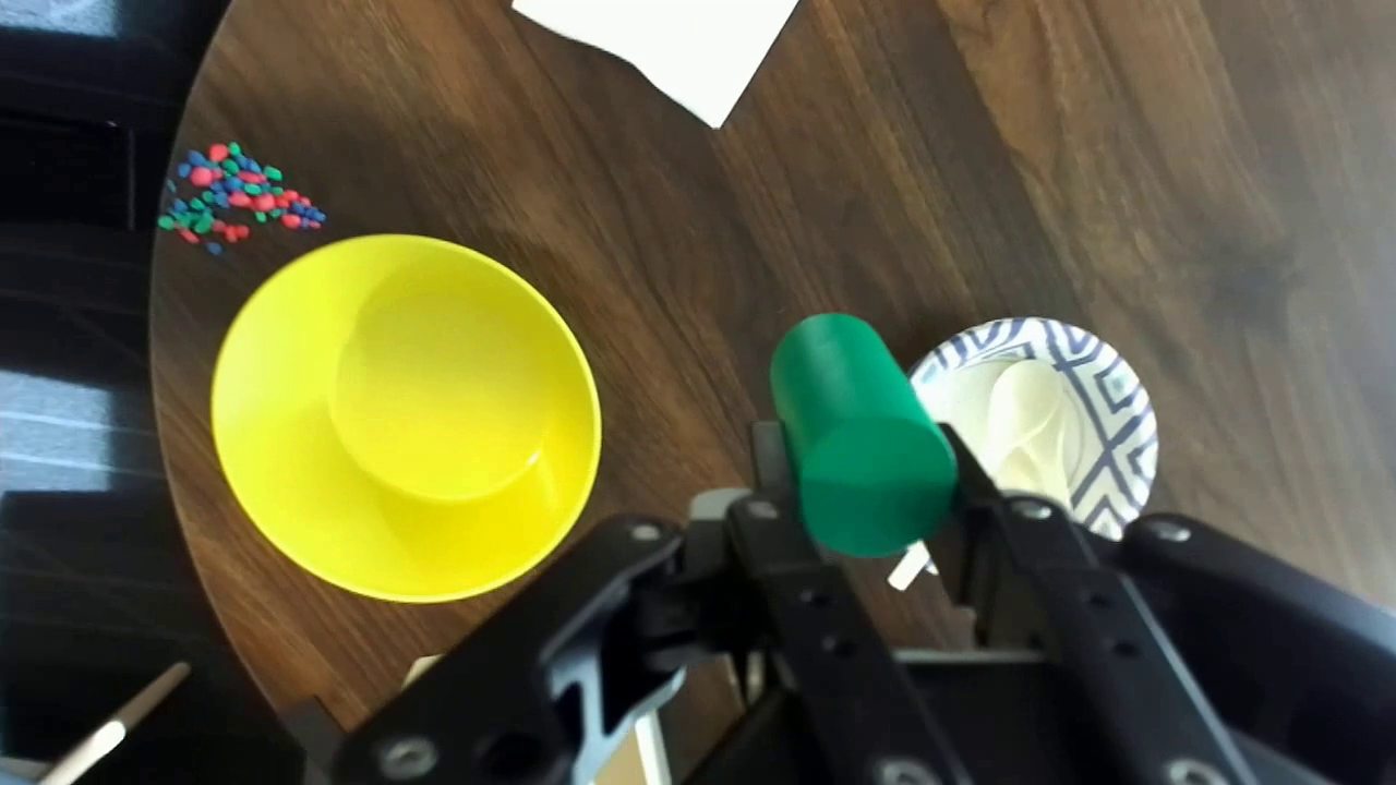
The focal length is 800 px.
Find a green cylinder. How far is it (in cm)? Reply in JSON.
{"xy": [845, 375], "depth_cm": 15.4}
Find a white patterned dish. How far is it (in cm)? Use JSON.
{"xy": [1123, 436], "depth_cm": 43.6}
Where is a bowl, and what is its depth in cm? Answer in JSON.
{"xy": [436, 394], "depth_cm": 43.1}
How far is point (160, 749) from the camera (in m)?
1.631
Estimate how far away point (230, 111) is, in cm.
39.8
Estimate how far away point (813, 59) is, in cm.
40.9
